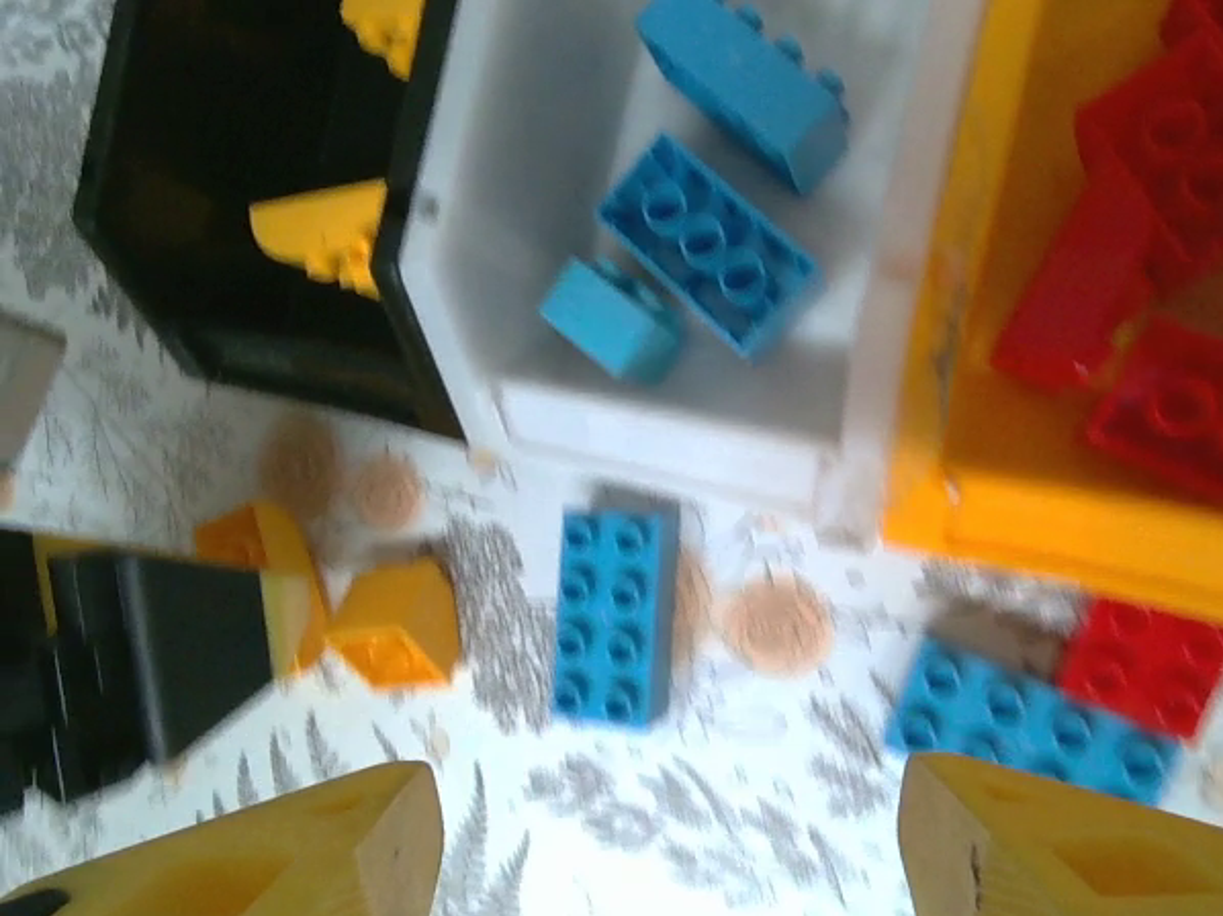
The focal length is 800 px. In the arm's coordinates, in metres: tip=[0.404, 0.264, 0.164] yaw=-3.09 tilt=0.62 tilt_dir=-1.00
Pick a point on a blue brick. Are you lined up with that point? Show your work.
Blue brick: at (675, 213)
Where the gripper would land if lowered straight down: (836, 652)
Offset right in the picture ≈ -0.036 m
Offset up in the picture ≈ 0.127 m
Picture right, in the arm's axes = (cos(yaw), sin(yaw)) = (cos(-3.09), sin(-3.09)) = (-0.999, -0.052)
Picture up, in the arm's axes = (-sin(yaw), cos(yaw)) = (0.052, -0.999)
Move = offset right * picture right + offset up * picture up = -0.036 * (-0.999, -0.052) + 0.127 * (0.052, -0.999) = (0.043, -0.125) m
New position = tip + move = (0.404, 0.264) + (0.043, -0.125) = (0.447, 0.139) m
Distance to move = sqrt(0.043^2 + (-0.125)^2) = 0.132 m
Lined up (within 0.02 m)? 0.132 >= 0.02, so no
